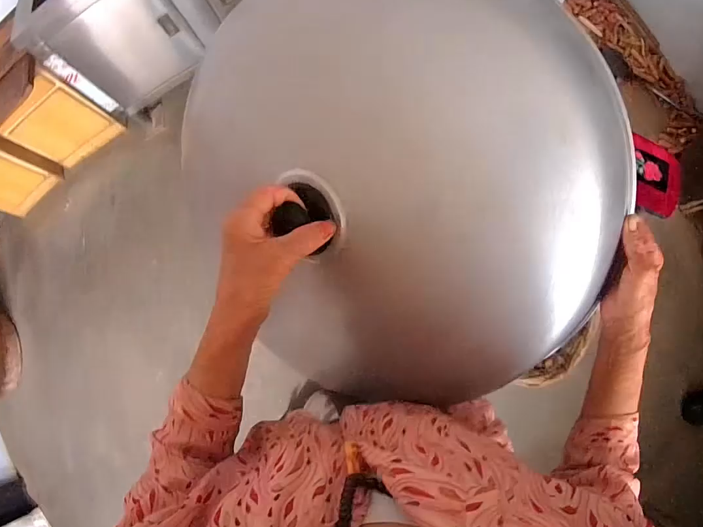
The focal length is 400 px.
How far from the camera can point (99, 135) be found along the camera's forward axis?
1.364m

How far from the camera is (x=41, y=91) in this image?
927 mm

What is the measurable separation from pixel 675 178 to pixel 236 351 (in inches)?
53.92

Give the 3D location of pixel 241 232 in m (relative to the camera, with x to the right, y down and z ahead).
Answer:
(-0.085, -0.023, 0.302)

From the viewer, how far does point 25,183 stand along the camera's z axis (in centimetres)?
138.1

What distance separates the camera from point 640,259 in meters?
0.303

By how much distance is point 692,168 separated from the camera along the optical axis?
1.108m

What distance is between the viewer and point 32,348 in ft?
4.709

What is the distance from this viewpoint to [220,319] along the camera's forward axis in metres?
0.298

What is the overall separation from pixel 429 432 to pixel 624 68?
1.685m

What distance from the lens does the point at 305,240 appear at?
1.034 ft

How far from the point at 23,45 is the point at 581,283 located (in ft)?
4.691

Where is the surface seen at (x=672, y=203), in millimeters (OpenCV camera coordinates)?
(1032, -170, 982)

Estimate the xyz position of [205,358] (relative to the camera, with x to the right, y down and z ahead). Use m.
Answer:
(-0.117, 0.078, 0.302)

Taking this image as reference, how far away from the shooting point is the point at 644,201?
0.994 m
